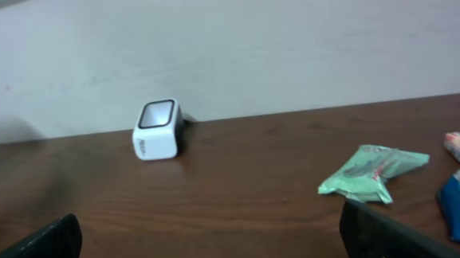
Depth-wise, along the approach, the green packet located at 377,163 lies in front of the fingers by 0.213 m.
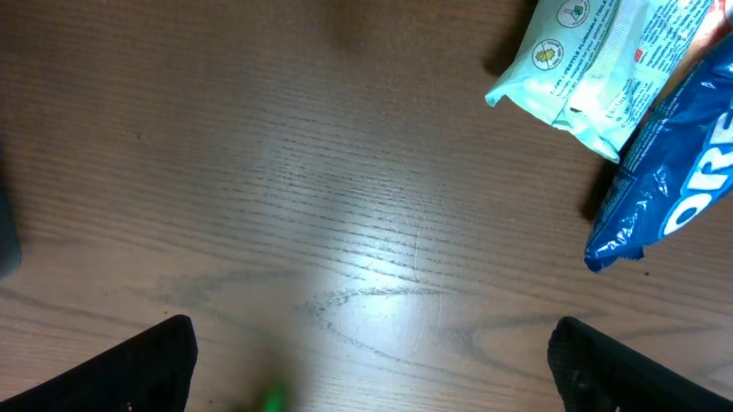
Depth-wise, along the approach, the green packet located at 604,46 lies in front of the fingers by 0.106 m.
